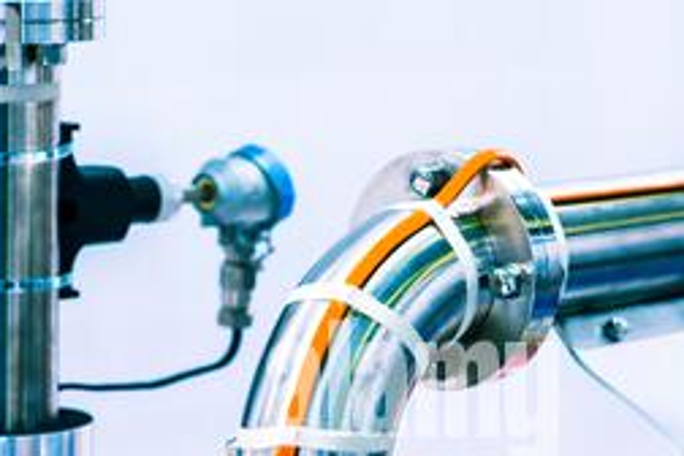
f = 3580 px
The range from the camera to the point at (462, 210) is 2.12m.
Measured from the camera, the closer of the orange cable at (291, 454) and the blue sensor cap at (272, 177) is the orange cable.
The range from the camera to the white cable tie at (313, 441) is 1.95m.
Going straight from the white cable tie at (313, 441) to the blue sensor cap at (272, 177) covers 0.52m.
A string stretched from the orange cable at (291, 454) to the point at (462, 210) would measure 0.24m.
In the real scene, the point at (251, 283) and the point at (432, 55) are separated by 0.22m, point to point.
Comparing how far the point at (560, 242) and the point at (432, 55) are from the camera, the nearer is the point at (560, 242).
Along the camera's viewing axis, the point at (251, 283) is 2.45m out.
